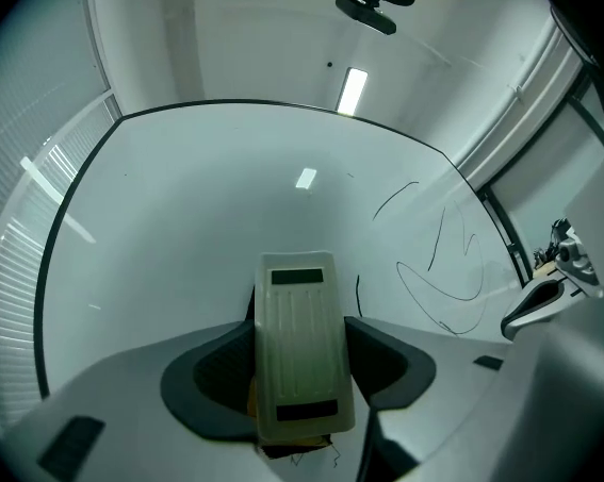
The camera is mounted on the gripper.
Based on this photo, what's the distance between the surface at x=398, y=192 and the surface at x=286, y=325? Somewhere around 27.8 cm.
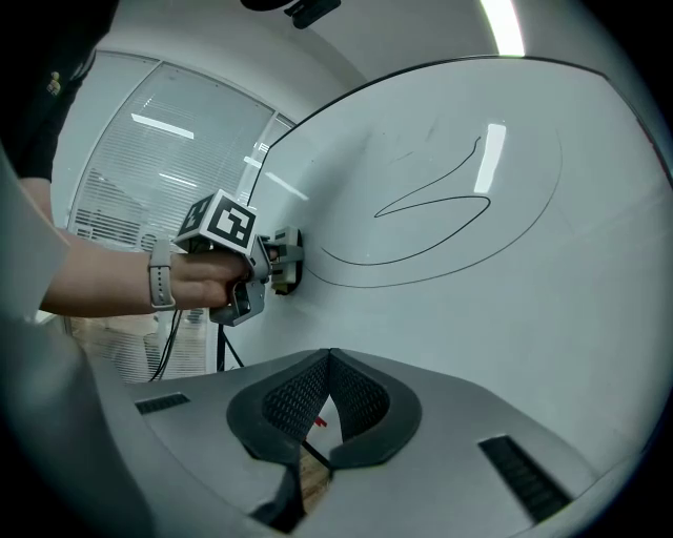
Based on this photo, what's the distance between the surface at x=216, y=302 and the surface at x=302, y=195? Somewhere around 29.5 cm.
